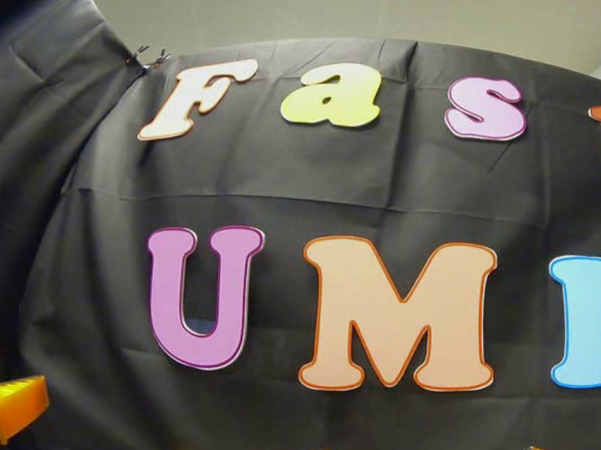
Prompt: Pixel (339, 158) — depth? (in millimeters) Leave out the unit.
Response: 779

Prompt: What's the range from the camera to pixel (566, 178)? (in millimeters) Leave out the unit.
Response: 657

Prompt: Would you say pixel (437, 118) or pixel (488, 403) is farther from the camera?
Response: pixel (437, 118)

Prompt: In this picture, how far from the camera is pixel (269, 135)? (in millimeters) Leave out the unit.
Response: 836

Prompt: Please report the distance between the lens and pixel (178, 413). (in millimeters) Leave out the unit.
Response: 662

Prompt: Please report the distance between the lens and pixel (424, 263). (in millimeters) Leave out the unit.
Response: 649

